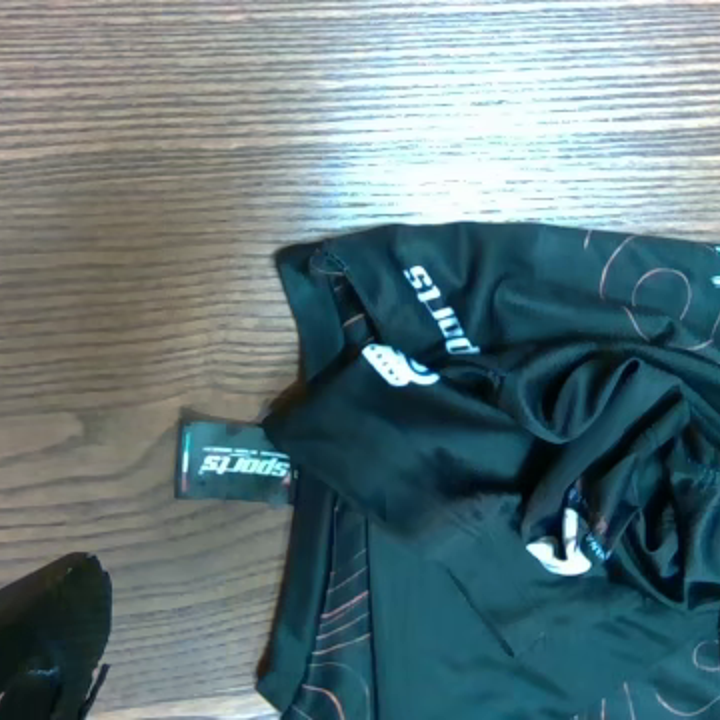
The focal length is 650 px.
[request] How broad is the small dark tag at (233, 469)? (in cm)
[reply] 2.9 cm, roughly.
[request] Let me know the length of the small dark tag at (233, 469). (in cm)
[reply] I'd guess 4.1 cm.
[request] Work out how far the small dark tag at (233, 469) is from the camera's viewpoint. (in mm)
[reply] Maybe 245 mm.
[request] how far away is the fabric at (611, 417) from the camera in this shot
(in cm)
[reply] I'd say 24.9 cm.
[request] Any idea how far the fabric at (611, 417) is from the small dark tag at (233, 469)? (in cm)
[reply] Roughly 14.5 cm.
